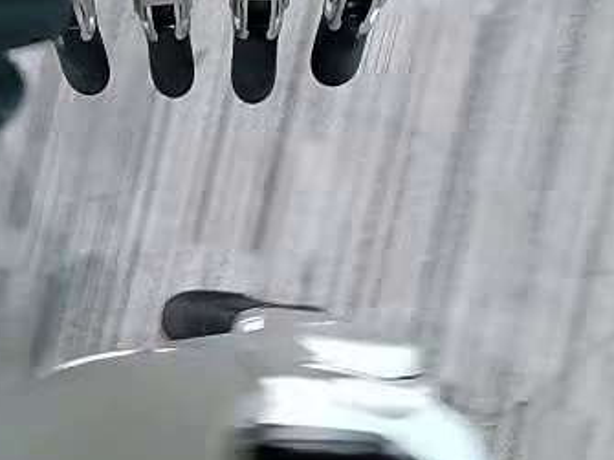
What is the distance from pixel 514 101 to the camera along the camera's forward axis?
0.611 meters

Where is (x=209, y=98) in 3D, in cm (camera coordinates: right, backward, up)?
(-10.5, -61.4, 14.2)

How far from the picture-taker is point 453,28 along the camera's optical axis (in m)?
0.618

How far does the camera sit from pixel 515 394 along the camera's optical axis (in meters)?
0.579

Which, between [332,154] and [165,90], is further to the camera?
[332,154]

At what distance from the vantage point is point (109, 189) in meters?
0.604

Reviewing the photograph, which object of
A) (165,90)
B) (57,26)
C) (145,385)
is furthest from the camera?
(165,90)

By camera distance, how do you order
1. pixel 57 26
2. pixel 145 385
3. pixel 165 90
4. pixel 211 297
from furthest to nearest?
1. pixel 211 297
2. pixel 165 90
3. pixel 145 385
4. pixel 57 26

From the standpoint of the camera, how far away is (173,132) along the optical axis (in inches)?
24.04

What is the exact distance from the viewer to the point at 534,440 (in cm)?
57.3

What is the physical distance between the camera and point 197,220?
1.973 feet

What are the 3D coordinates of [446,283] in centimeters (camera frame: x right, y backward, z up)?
(13.3, -59.4, -5.2)

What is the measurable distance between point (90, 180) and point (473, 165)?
396 millimetres

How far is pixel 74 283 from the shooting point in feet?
1.940

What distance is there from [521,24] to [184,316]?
438 mm

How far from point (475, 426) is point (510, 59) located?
0.356 meters

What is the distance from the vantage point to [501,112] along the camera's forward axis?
610 millimetres

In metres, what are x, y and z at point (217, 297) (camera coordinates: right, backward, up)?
(-0.091, -0.573, -0.068)

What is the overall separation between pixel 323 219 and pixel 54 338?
315 millimetres

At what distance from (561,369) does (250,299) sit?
29.5cm

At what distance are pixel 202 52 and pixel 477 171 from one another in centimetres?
30.8

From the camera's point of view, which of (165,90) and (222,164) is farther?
(222,164)

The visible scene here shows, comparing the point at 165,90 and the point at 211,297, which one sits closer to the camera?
the point at 165,90
